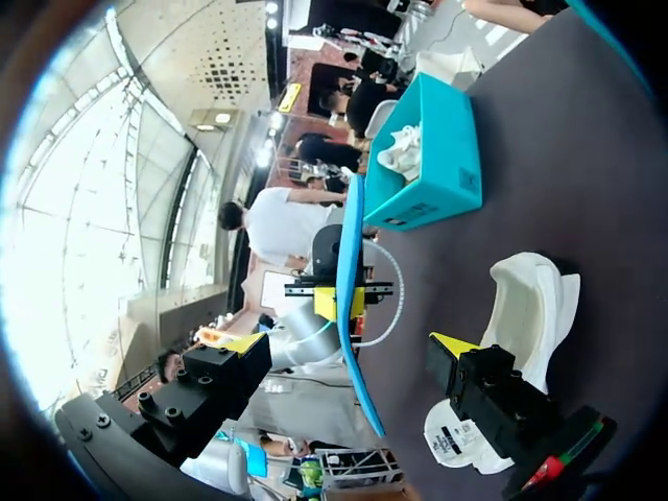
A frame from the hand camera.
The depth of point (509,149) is 27.2 centimeters.
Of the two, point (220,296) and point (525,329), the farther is point (220,296).
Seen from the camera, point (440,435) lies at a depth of 13.5 centimeters.
